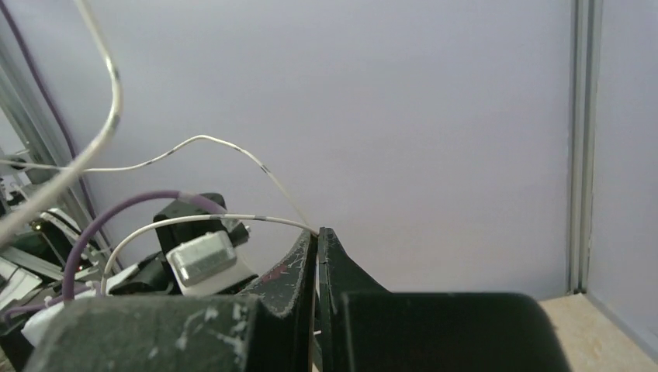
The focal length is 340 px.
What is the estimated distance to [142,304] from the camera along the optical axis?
33 mm

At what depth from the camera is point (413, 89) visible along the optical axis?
0.630m

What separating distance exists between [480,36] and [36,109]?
82.8 centimetres

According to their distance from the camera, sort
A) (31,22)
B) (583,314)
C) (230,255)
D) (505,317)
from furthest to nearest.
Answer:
(583,314) → (31,22) → (230,255) → (505,317)

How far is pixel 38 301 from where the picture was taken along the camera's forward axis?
0.516 m

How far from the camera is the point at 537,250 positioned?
76.6 cm

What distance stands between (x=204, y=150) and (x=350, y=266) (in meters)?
0.629

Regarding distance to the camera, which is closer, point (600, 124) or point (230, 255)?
point (230, 255)

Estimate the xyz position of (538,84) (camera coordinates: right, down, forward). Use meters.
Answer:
(0.397, -0.197, 0.631)

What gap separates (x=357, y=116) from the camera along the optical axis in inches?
25.43

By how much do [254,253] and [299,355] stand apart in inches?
28.54

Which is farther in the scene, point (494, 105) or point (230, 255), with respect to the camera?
point (494, 105)

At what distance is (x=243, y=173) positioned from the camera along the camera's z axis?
0.683 m

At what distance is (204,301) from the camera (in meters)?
0.033

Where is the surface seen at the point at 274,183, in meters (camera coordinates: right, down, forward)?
(-0.113, -0.010, 0.693)

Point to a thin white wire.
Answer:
(198, 136)

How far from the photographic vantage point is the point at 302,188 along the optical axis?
699 mm

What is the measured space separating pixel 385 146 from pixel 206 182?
37.1 cm
